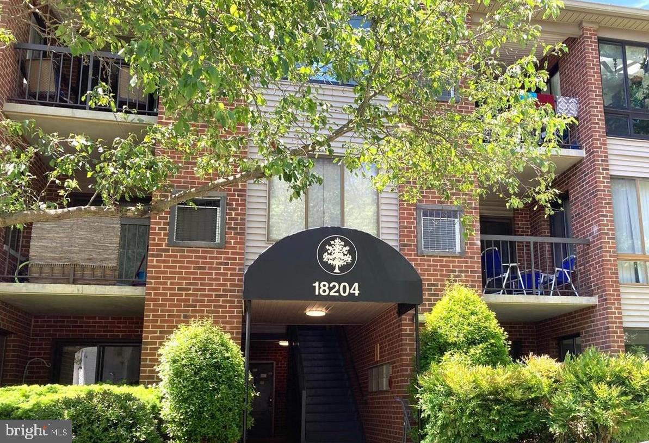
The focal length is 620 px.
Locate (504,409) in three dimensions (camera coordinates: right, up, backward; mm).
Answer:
(2271, -2374, -7867)

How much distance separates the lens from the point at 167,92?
267 inches

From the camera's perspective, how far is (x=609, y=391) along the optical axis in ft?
24.4

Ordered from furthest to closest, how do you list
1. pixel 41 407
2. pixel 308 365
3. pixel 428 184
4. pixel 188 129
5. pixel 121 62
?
pixel 308 365 > pixel 121 62 > pixel 428 184 > pixel 41 407 > pixel 188 129

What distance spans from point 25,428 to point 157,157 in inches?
145

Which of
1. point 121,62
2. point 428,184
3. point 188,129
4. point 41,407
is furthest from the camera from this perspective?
point 121,62

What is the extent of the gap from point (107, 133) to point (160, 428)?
5321 millimetres

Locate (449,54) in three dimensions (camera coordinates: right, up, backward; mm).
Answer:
(1615, 2165, -8062)

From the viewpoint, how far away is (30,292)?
9633 mm

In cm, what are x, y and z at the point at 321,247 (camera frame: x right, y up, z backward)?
(-4, -37, -891)

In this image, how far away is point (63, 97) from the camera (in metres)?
11.2

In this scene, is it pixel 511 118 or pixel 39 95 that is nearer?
pixel 511 118

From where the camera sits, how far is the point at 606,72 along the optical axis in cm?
1307

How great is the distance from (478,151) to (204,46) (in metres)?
4.21

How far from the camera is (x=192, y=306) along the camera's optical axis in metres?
9.91

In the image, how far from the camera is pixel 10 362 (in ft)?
35.9

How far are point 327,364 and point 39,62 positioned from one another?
835 cm

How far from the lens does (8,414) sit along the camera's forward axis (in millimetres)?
7730

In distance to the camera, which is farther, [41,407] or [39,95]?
[39,95]

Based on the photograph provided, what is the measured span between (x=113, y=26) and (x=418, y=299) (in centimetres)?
545

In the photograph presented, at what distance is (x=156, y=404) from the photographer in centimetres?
831

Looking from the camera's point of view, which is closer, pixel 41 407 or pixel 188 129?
pixel 188 129

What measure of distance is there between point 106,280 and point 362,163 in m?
4.79
